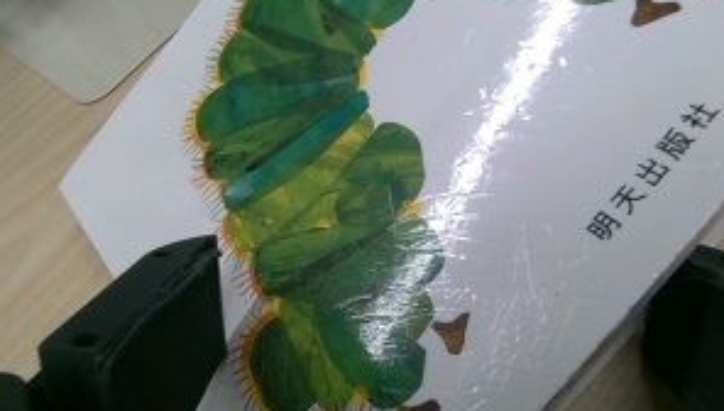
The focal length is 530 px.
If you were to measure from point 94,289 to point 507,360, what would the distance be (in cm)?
11.5

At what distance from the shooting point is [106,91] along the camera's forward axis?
0.190 m

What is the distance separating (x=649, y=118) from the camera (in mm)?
74

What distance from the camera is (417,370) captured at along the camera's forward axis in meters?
0.077

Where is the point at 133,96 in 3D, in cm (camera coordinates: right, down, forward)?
(-5.9, -2.8, 14.1)

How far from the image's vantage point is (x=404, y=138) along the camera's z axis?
0.091m

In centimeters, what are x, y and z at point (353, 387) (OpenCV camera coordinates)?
(-0.1, 2.8, 8.0)

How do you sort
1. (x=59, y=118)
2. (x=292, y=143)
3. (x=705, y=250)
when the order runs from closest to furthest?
(x=705, y=250)
(x=292, y=143)
(x=59, y=118)

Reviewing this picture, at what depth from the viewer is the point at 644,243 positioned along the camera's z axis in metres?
0.069

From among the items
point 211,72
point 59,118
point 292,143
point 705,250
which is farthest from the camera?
point 59,118

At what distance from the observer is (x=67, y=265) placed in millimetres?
150

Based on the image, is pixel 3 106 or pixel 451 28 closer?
pixel 451 28

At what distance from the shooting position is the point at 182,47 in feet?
0.436

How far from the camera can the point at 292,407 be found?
0.084 metres

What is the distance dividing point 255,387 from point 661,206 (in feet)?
0.225

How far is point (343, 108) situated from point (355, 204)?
19 mm

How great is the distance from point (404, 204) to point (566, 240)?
0.026 m

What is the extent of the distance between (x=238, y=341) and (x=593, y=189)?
64mm

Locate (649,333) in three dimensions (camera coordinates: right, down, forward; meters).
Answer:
(0.047, 0.021, 0.083)

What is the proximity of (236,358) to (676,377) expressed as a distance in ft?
0.234

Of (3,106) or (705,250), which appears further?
(3,106)

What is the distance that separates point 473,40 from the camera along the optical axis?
0.300 ft
